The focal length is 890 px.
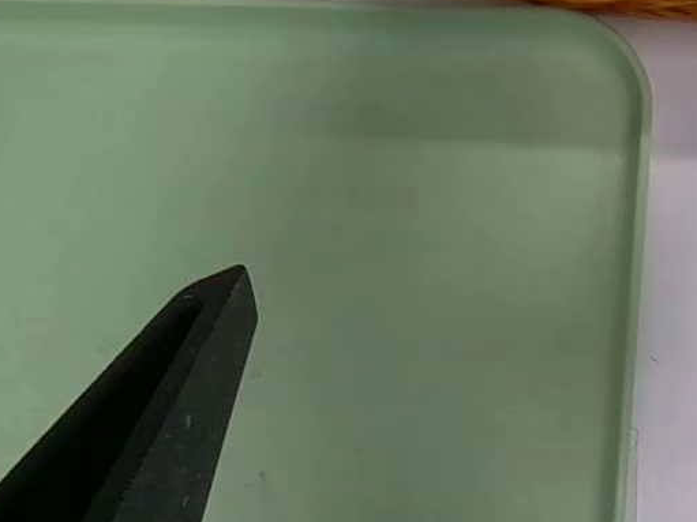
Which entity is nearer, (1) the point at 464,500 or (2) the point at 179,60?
(1) the point at 464,500

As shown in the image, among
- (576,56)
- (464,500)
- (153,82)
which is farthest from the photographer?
(153,82)

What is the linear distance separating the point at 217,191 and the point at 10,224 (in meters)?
0.075

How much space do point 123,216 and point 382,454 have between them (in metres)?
0.125

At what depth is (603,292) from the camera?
0.903 ft

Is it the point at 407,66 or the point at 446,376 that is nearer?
the point at 446,376

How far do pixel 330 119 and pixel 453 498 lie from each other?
13.6 cm

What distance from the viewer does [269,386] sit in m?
0.294

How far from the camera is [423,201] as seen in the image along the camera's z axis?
0.300 meters

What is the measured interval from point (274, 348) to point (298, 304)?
0.016m

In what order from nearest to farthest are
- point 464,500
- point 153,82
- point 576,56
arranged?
point 464,500
point 576,56
point 153,82

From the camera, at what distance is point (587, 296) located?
27.6 centimetres

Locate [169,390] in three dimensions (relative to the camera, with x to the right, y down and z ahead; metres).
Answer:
(-0.019, 0.015, 0.103)

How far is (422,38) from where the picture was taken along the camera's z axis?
31.6 centimetres

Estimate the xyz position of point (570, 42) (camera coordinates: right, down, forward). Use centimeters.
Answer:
(7.6, -7.4, 29.9)

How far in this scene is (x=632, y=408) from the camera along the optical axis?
26.2cm

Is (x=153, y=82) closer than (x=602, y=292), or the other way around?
(x=602, y=292)

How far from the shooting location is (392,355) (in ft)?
0.941

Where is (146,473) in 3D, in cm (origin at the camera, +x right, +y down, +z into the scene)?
(-2.0, 2.1, 9.2)

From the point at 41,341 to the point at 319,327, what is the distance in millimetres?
95

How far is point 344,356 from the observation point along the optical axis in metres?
0.290

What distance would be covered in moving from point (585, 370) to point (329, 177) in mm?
109

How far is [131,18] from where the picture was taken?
13.79 inches
